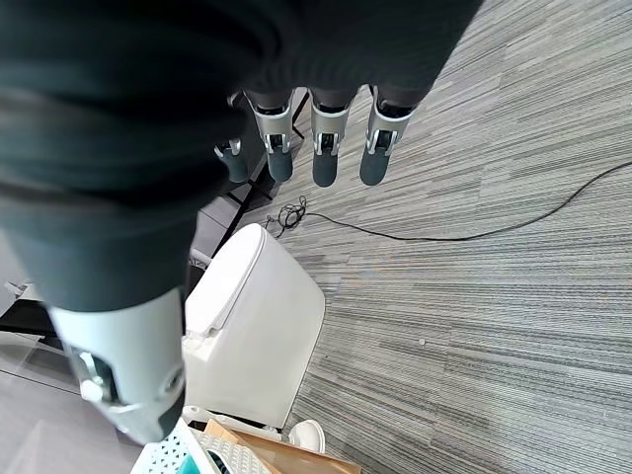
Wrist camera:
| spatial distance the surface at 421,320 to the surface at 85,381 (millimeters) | 883 |
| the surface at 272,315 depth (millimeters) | 997 |
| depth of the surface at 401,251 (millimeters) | 1034 |
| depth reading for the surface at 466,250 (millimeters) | 860 |
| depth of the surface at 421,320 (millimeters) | 854 |
